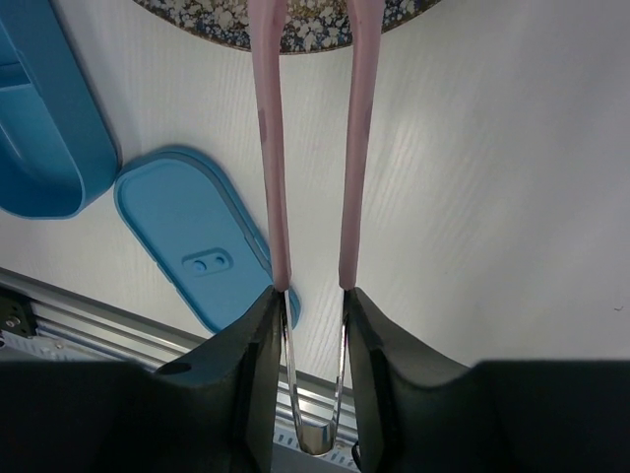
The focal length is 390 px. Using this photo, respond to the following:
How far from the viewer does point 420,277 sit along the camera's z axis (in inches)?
11.25

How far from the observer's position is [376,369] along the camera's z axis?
7.2 cm

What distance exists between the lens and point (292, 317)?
0.333 metres

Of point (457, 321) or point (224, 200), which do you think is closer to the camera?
point (224, 200)

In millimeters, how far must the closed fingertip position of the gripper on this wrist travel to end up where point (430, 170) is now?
129

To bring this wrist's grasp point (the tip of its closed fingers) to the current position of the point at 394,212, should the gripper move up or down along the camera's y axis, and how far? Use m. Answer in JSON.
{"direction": "up", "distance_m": 0.038}

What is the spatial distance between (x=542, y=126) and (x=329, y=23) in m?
0.127

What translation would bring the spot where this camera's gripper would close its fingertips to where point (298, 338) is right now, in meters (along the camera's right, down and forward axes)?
(-0.017, 0.071, 0.208)

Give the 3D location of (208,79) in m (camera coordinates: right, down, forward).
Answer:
(-0.068, -0.099, 0.236)

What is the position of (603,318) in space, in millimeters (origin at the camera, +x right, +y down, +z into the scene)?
(202, 55, 270)

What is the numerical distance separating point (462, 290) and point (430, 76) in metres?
0.154

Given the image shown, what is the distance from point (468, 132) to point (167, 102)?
18.9 cm

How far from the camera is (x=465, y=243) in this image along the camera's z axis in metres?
0.261

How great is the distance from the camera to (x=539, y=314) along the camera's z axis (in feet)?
0.921

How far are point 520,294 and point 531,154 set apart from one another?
0.107 metres

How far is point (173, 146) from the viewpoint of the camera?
268mm

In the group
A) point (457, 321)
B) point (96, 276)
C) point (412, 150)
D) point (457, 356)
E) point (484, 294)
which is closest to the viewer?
point (412, 150)

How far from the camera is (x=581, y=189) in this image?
0.733 feet

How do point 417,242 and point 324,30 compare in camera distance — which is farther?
point 417,242

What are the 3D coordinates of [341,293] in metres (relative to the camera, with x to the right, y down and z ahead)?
(0.018, 0.042, 0.314)

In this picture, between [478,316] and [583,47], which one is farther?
[478,316]

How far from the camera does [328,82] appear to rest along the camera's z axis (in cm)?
22.1

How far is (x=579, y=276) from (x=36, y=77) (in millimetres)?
356

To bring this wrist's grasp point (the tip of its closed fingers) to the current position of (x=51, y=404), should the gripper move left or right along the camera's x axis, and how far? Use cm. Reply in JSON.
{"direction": "left", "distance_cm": 2.0}

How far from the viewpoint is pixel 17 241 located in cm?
37.0

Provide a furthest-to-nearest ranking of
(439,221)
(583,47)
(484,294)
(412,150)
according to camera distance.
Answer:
(484,294)
(439,221)
(412,150)
(583,47)

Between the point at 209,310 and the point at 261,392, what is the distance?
28.4 centimetres
